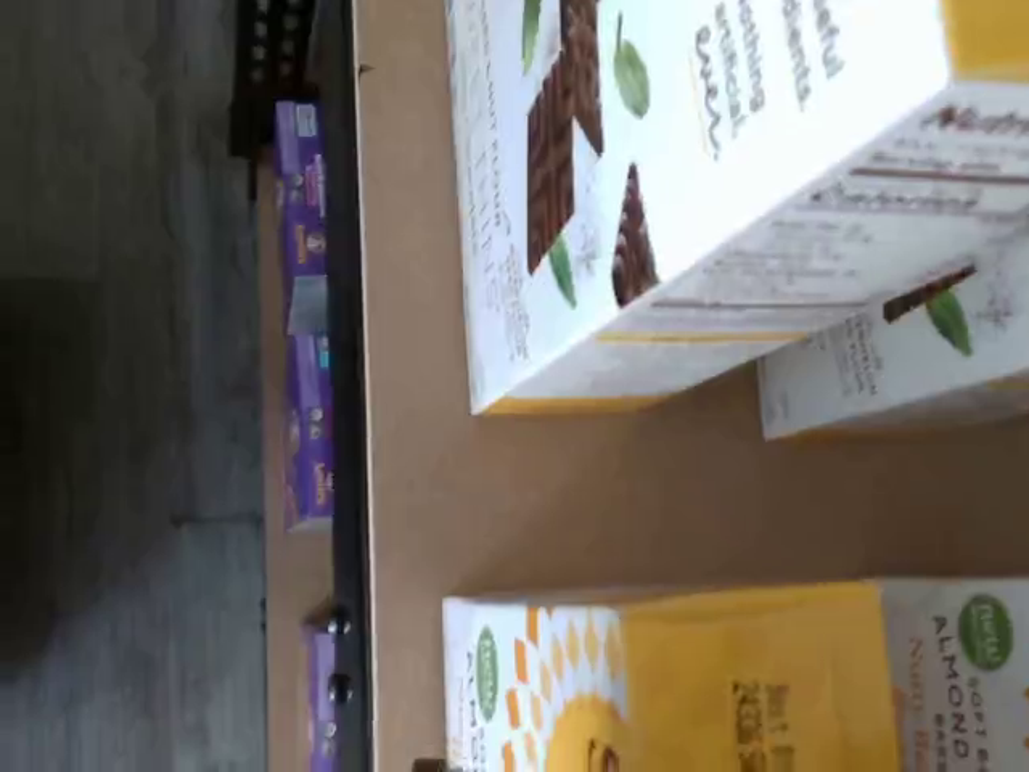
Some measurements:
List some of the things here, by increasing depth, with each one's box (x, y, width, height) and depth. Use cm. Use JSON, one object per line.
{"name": "yellow and white box", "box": [447, 0, 582, 413], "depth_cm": 15.3}
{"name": "yellow and white box", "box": [759, 246, 270, 193], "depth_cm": 22.1}
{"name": "purple box", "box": [307, 629, 32, 143], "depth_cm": 67.8}
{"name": "purple box", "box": [286, 335, 48, 194], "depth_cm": 70.3}
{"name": "purple box", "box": [275, 101, 53, 232], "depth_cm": 73.5}

